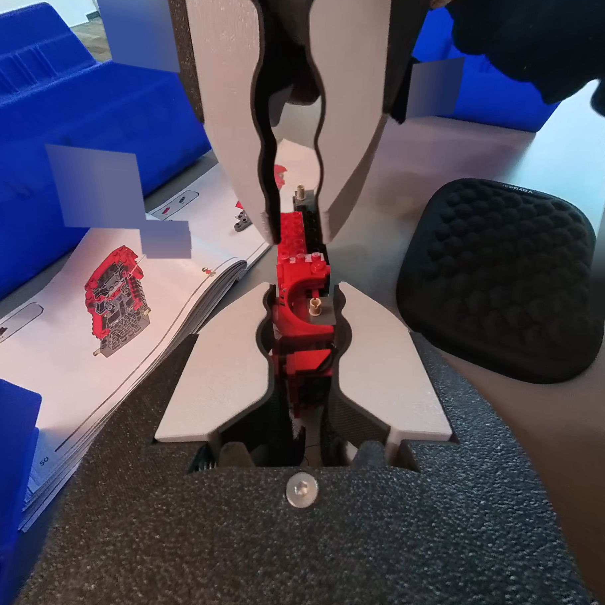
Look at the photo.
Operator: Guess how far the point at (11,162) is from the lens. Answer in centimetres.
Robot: Looks like 17.7 centimetres.
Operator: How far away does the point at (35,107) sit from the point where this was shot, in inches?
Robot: 6.8 inches or so.
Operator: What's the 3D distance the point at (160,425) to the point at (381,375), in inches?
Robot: Estimated: 2.3 inches.
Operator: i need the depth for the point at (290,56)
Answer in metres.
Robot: Maybe 0.117 metres.
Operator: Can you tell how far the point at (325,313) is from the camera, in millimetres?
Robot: Roughly 126 millimetres from the viewpoint.
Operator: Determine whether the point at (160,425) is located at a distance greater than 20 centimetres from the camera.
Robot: no
